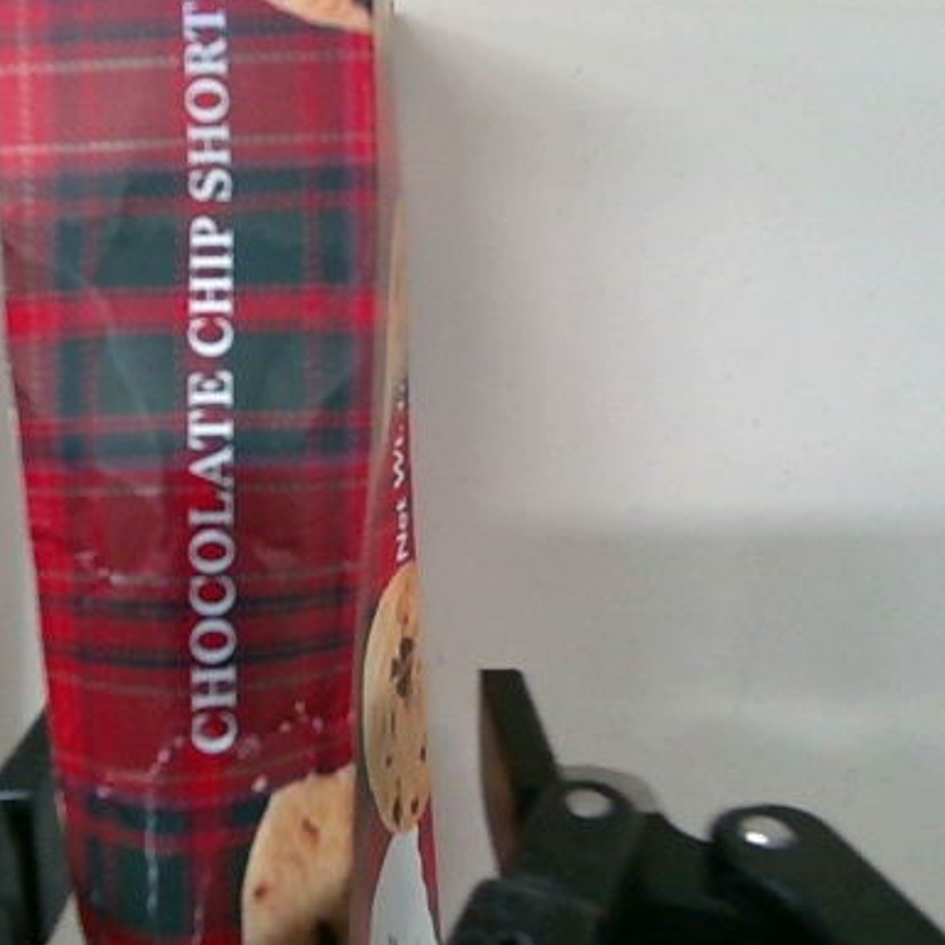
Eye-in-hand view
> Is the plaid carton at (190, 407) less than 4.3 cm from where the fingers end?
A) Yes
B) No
B
